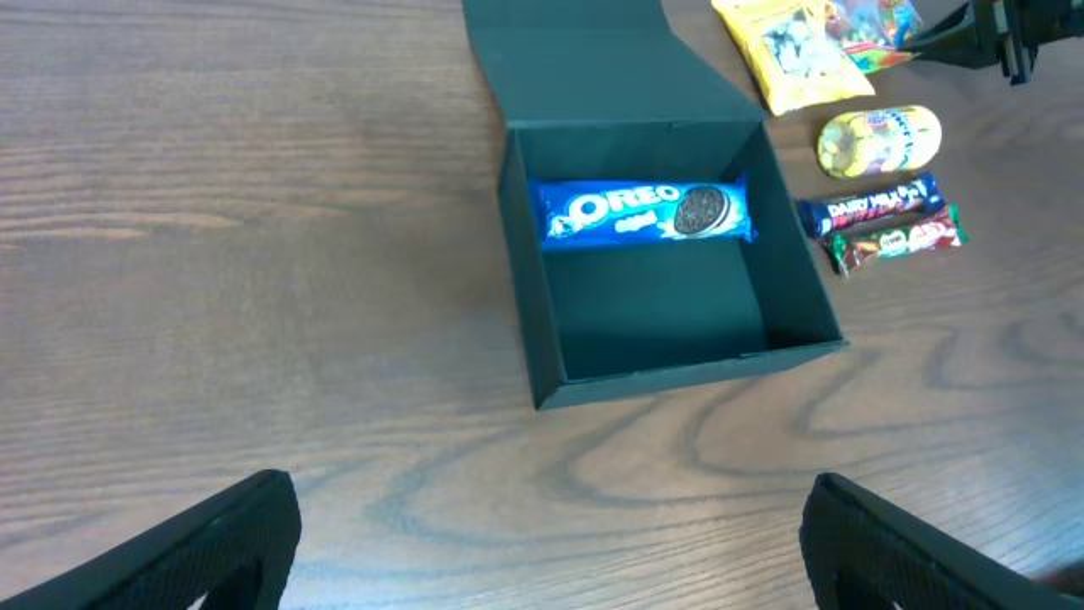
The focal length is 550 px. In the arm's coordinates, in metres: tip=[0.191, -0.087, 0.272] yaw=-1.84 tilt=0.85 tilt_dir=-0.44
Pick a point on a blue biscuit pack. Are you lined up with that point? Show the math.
Blue biscuit pack: pixel (600, 212)
Where the gripper would land if it went straight down: (459, 516)
Offset right in the picture ≈ 0.087 m
Offset up in the picture ≈ 0.211 m
Picture right, in the arm's axes = (cos(yaw), sin(yaw)) = (cos(-1.84), sin(-1.84)) = (-0.266, -0.964)
Picture up, in the arm's axes = (-sin(yaw), cos(yaw)) = (0.964, -0.266)
Move = offset right × picture right + offset up × picture up = 0.087 × (-0.266, -0.964) + 0.211 × (0.964, -0.266) = (0.180, -0.140) m
New position = tip + move = (0.191, -0.087) + (0.180, -0.140) = (0.371, -0.227) m
Length of the move = √(0.180² + (-0.140)²) = 0.228 m
Lined up (within 0.02 m)? 0.228 ≥ 0.02, so no
